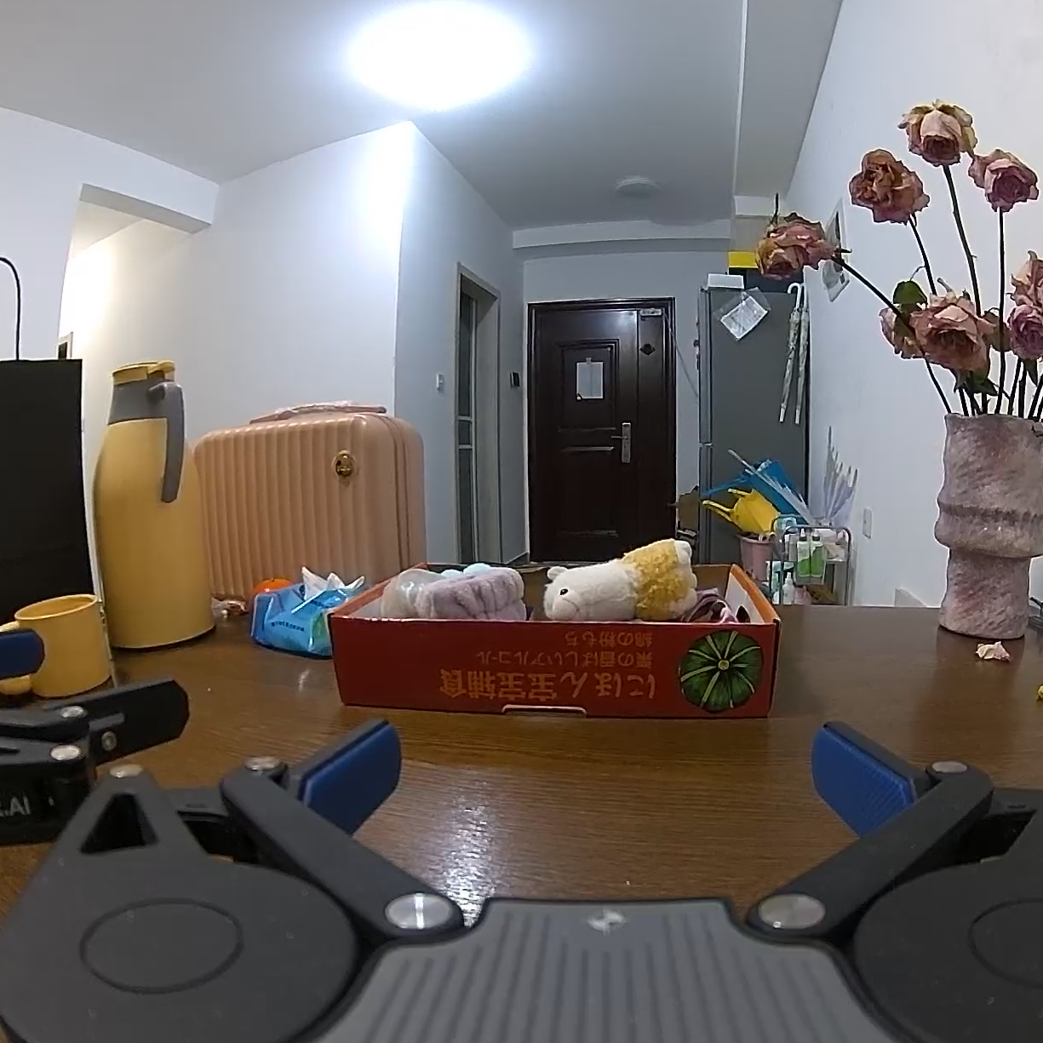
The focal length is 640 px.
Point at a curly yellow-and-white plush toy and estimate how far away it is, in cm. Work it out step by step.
Location: (651, 582)
Edge pixels: (547, 580), (695, 580)
Size in the image = 695 - 547 = 148 px
Physical size ≈ 11.6 cm
Depth = focal length × physical size / size in the image = 640 × 11.6 / 148 = 50.2 cm
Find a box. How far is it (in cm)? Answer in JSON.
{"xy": [718, 671], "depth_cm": 42.6}
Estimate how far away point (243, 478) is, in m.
0.685
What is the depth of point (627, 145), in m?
2.978
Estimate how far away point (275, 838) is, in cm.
6.6
